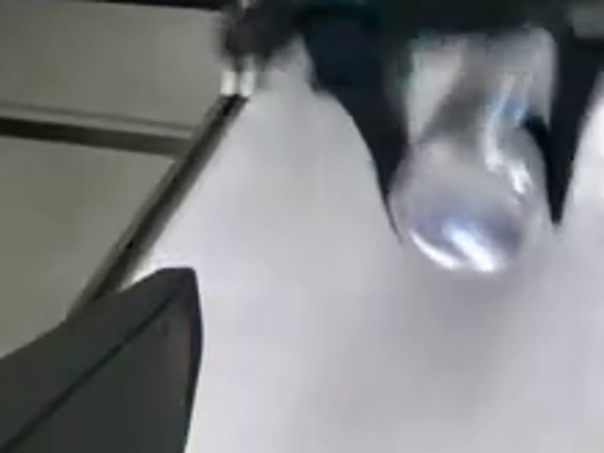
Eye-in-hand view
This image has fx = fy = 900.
camera-to-spot at (597,150) distance ... 19 in
sensor-to-spot at (114,385) distance ... 3 in
the spot at (299,236) z distance from camera ... 17 in
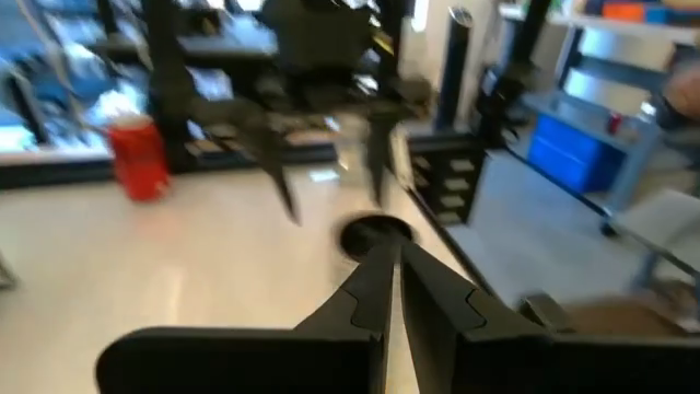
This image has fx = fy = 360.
camera-to-spot at (225,164) distance ... 24 in
sensor-to-spot at (669,66) distance ... 78 in
the spot at (611,102) z distance from camera ... 89 in
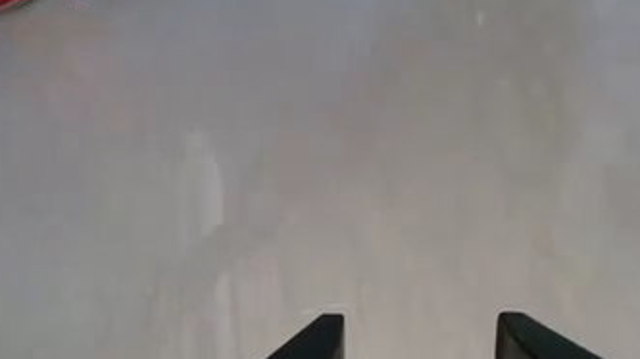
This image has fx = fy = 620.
camera-to-spot at (129,118) distance ... 13 in
sensor-to-spot at (479,327) distance ... 8 in
the spot at (635,160) z distance from camera ... 9 in
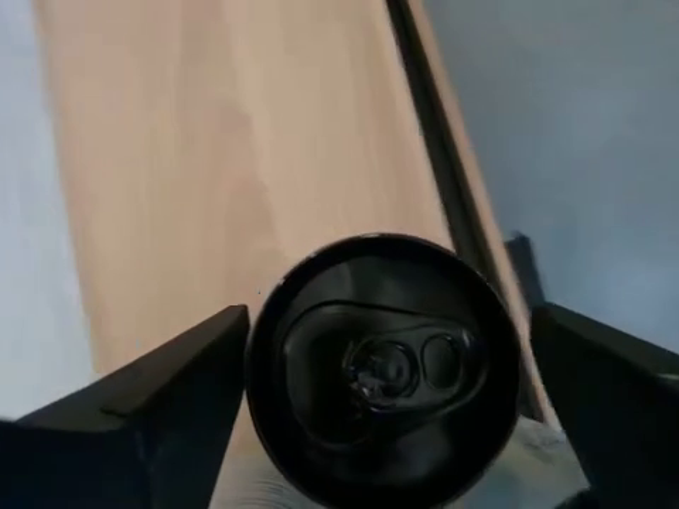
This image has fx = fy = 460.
camera-to-spot at (518,147) distance ... 45 in
sensor-to-spot at (381,116) distance ... 10 in
the spot at (111,301) z distance from camera ... 9 in
